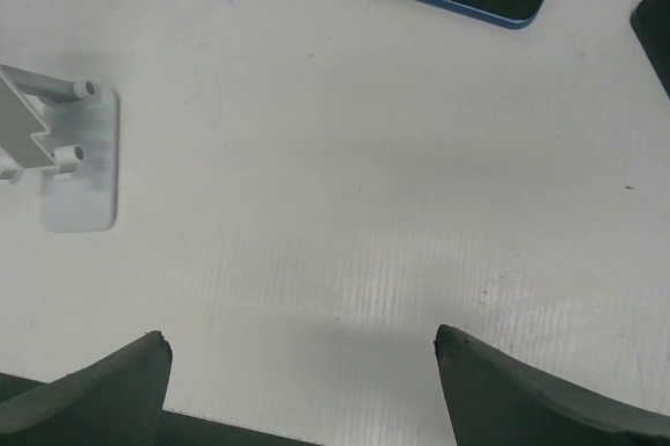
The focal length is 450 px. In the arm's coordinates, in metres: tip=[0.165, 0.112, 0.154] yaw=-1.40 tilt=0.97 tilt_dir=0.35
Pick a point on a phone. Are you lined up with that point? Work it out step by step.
Phone: at (650, 34)
Spot straight below the gripper: (363, 326)
Error right in the picture ≈ 0.164 m
Error up in the picture ≈ 0.163 m
Picture right, in the arm's axes = (cos(yaw), sin(yaw)) = (cos(-1.40), sin(-1.40)) = (0.170, -0.985)
Picture up, in the arm's axes = (-sin(yaw), cos(yaw)) = (0.985, 0.170)
Move = error right * picture right + error up * picture up = 0.164 * (0.170, -0.985) + 0.163 * (0.985, 0.170) = (0.188, -0.134) m
New position = tip + move = (0.165, 0.112) + (0.188, -0.134) = (0.353, -0.022) m
Length of the move = sqrt(0.188^2 + (-0.134)^2) = 0.231 m
Lined up (within 0.02 m)? 0.231 >= 0.02, so no
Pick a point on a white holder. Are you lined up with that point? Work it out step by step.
White holder: at (74, 182)
Spot straight below the gripper: (363, 326)
Error right in the picture ≈ -0.222 m
Error up in the picture ≈ 0.110 m
Picture right, in the arm's axes = (cos(yaw), sin(yaw)) = (cos(-1.40), sin(-1.40)) = (0.170, -0.985)
Picture up, in the arm's axes = (-sin(yaw), cos(yaw)) = (0.985, 0.170)
Move = error right * picture right + error up * picture up = -0.222 * (0.170, -0.985) + 0.110 * (0.985, 0.170) = (0.071, 0.237) m
New position = tip + move = (0.165, 0.112) + (0.071, 0.237) = (0.236, 0.349) m
Length of the move = sqrt(0.071^2 + 0.237^2) = 0.247 m
Lined up (within 0.02 m)? 0.247 >= 0.02, so no
